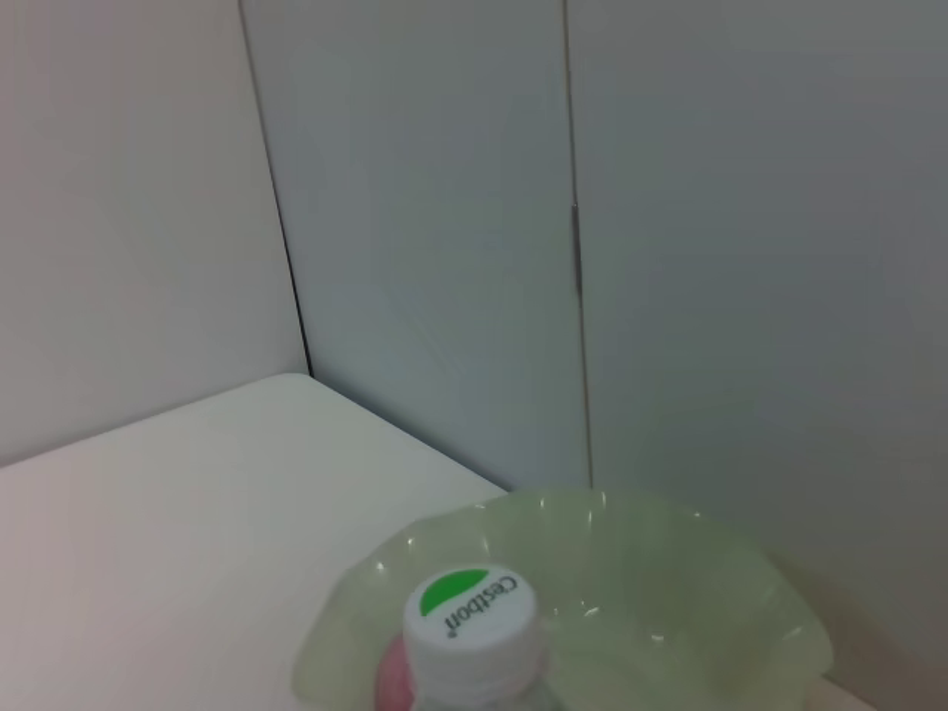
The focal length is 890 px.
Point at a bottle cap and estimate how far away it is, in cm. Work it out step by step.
Position in the image: (471, 622)
Edges: (405, 646), (544, 634)
Span in pixels = sqrt((544 - 405)^2 + (646 - 634)^2) = 140 px
Actual span: about 3.2 cm
Depth = focal length * actual span / span in pixels = 890 * 3.2 / 140 = 20.3 cm
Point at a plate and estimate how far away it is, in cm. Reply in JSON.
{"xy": [667, 593], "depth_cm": 43.8}
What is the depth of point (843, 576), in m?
0.386
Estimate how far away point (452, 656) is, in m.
0.198
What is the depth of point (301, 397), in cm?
76.4
